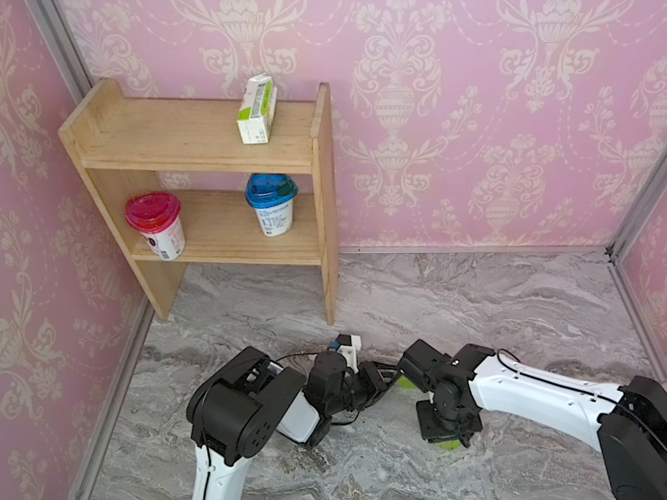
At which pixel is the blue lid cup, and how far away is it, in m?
(271, 194), 0.889 m
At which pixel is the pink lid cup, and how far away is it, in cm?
(156, 214), 84.2 cm
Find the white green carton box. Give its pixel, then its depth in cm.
(254, 116), 76.5 cm
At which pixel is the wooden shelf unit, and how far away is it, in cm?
(175, 182), 110.6 cm
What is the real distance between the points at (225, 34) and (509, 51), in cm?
51.7
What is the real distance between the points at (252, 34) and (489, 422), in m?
0.849
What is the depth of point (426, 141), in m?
1.022
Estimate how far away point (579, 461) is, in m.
0.883
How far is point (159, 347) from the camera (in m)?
1.048
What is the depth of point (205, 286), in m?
1.163
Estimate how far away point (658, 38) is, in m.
0.852
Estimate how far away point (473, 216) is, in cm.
118.6
